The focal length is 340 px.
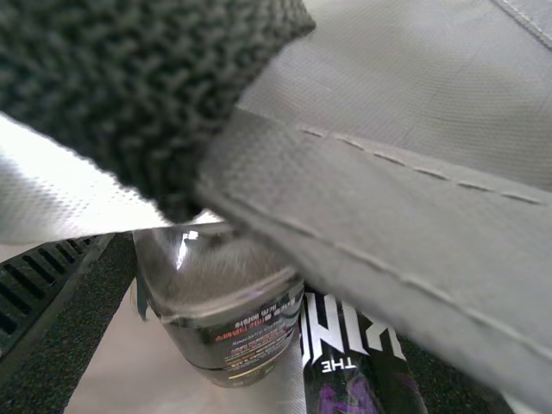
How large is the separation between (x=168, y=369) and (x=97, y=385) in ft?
0.20

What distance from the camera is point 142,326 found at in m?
0.26

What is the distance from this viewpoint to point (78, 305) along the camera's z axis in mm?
80

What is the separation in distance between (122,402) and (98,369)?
0.04m

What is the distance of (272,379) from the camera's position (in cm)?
21.0

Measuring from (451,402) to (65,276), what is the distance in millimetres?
90

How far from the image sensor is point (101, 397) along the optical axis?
244 mm

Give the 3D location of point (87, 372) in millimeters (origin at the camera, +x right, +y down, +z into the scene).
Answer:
(-145, 127, 257)

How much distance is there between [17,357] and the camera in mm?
62

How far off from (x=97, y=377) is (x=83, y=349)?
214mm

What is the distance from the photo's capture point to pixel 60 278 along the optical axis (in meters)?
0.08

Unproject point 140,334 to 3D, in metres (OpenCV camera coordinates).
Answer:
(-0.104, 0.098, 0.257)

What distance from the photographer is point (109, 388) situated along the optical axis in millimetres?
245

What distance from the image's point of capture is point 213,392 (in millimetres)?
218
